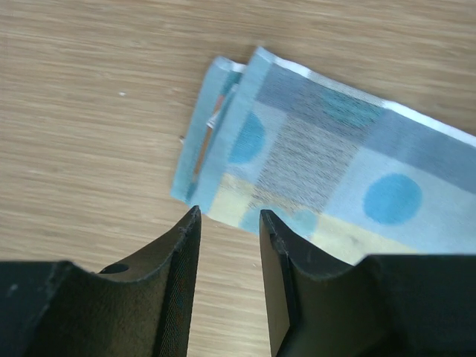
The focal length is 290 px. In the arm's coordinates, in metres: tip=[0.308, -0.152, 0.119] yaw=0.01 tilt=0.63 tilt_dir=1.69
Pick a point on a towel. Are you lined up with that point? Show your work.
Towel: pixel (359, 171)
Where the gripper would land if lowered straight down: (241, 174)
Offset right in the image ≈ 0.092 m
Offset up in the image ≈ 0.006 m
Image right, in the arm's axes = (cos(yaw), sin(yaw)) = (cos(0.01), sin(0.01)) = (1.000, 0.010)
Image up, in the arm's axes = (-sin(yaw), cos(yaw)) = (-0.010, 1.000)
Move = offset right × image right + offset up × image up = 0.092 × (1.000, 0.010) + 0.006 × (-0.010, 1.000) = (0.092, 0.007) m
New position = tip + move = (0.308, -0.152) + (0.092, 0.007) = (0.400, -0.145) m
Distance to move = √(0.092² + 0.007²) = 0.092 m
Lined up (within 0.02 m)? 0.092 ≥ 0.02, so no
